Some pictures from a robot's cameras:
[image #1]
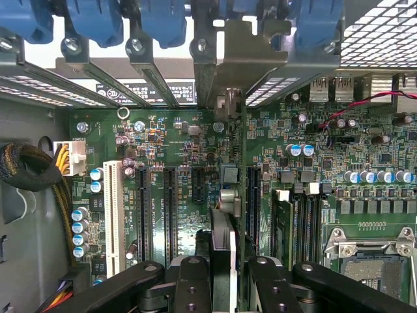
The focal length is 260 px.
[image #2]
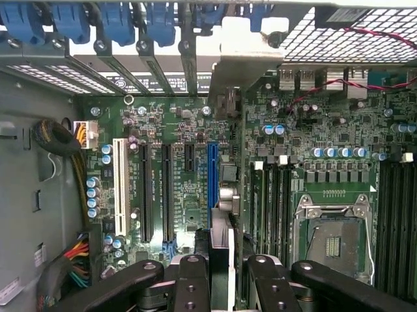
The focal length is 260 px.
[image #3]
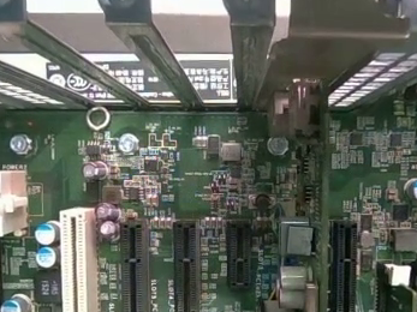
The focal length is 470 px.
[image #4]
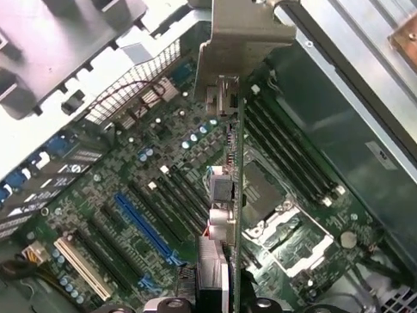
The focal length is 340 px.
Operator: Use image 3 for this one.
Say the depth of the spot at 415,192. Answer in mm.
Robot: Around 173 millimeters.
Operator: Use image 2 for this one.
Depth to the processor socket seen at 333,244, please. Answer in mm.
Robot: Its depth is about 244 millimeters.
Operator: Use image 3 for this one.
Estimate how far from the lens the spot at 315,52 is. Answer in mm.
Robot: Somewhere near 87 millimeters.
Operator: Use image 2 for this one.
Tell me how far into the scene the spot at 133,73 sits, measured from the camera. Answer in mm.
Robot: It's about 161 millimeters away.
